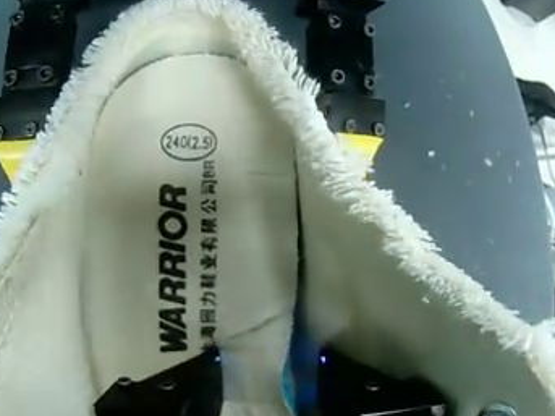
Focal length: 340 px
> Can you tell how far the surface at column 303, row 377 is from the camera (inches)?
Roughly 4.0 inches.
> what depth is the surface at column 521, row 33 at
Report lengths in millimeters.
1461 millimeters, roughly.
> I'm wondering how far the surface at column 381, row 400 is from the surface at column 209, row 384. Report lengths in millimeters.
I'd say 48 millimeters.
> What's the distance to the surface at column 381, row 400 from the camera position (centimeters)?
I'd estimate 7.4 centimeters.
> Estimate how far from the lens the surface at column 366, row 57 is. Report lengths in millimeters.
I'd estimate 109 millimeters.
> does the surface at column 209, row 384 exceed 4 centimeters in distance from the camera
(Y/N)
Y
